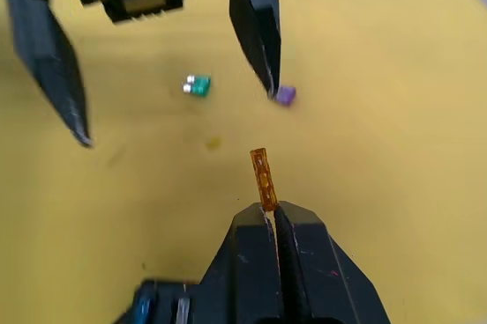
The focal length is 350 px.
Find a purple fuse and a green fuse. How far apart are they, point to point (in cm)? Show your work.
Purple fuse: at (285, 94), depth ≈ 26.1 cm
Green fuse: at (197, 85), depth ≈ 25.3 cm
Gap in the image plane ≈ 6.6 cm
Depth gap = 26.1 − 25.3 = 0.8 cm
Straight-line distance = √(gap in the image plane² + depth gap²) = √(6.6² + 0.8²) = 6.6 cm
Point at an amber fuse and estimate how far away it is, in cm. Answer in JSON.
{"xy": [263, 180], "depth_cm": 10.4}
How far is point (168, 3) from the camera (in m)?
0.162
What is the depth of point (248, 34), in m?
0.148
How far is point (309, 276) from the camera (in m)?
0.065
